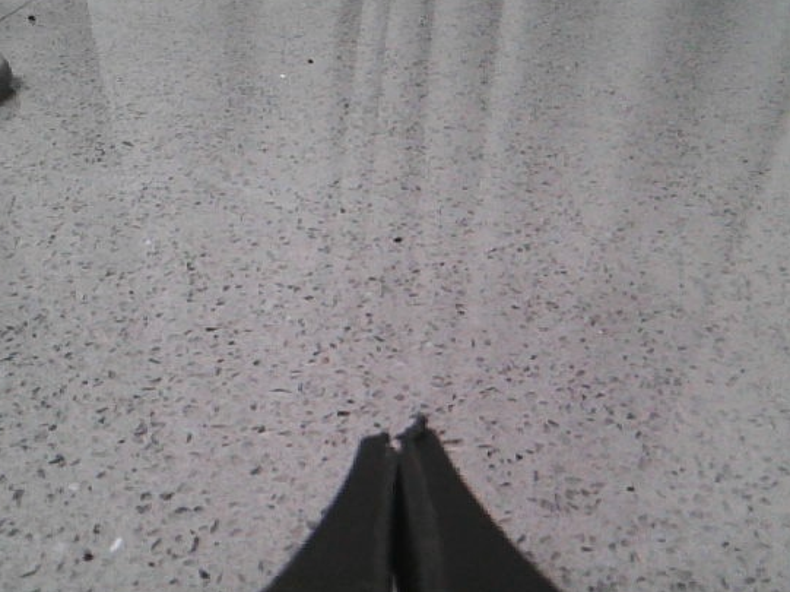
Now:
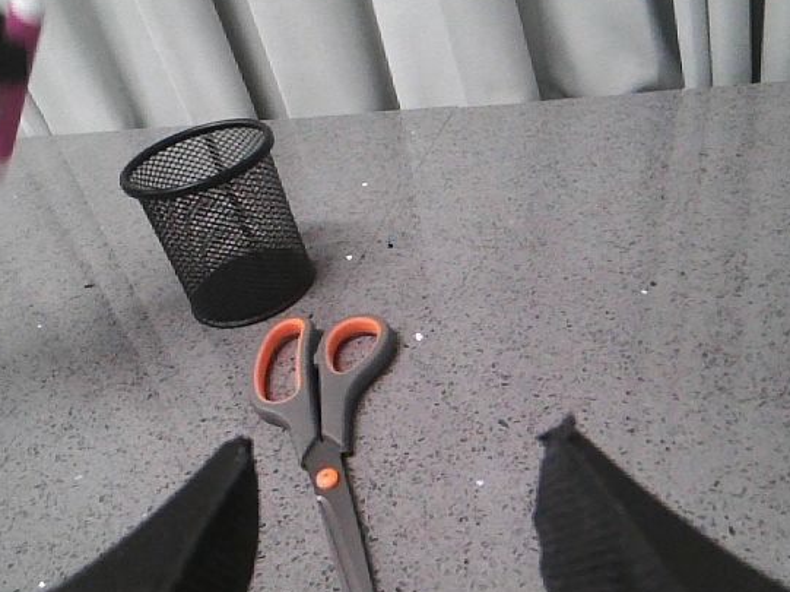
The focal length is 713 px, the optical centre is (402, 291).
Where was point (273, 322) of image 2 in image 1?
out of view
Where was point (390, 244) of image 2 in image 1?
[32, 18]
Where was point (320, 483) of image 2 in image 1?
out of view
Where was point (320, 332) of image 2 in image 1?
out of view
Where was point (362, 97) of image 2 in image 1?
out of view
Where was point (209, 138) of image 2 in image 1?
out of view
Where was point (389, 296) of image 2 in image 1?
[18, 53]
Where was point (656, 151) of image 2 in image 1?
out of view
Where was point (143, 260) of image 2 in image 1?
out of view
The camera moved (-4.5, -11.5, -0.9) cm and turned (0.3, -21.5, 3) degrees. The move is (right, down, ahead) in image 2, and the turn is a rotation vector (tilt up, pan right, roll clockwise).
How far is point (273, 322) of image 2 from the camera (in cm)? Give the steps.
In image 1: out of view, so can't triangulate
Estimated depth ≈ 42.9 cm
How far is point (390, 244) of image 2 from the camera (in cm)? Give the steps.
In image 1: (32, 18)
Lens distortion: small
Without the rotation = (32, 18) rotated by (-0.3, 21.5, -3) degrees = (317, 63)
Shift in y = 63 - 244 = -181 px
Pixels from centre = 63 - 291 = -228 px
Depth = (focal length × move down - pixels from centre × move ahead) / shift = (713 × (-11.5) - (-228) × (-0.9)) / (-181) = (-8199.5 - 205.2) / (-181) = -8404.7 / (-181) = 46.4 cm
